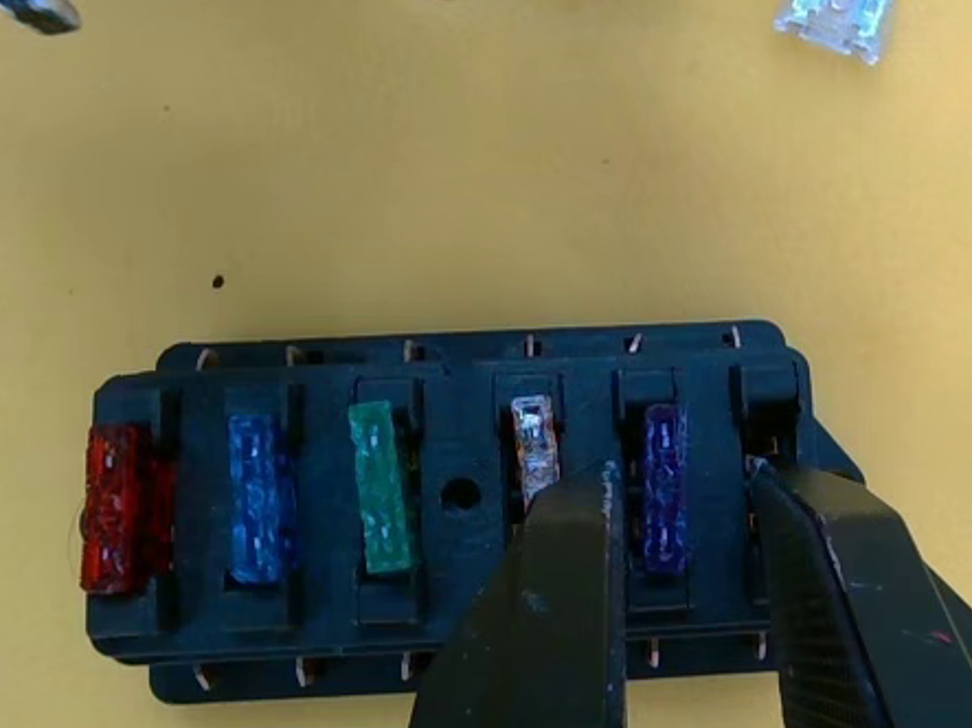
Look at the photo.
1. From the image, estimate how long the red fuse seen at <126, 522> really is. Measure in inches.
It comes to about 0.8 inches.
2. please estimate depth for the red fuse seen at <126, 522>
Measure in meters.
That's 0.100 meters.
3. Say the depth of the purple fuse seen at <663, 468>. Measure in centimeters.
Close to 10.7 centimeters.
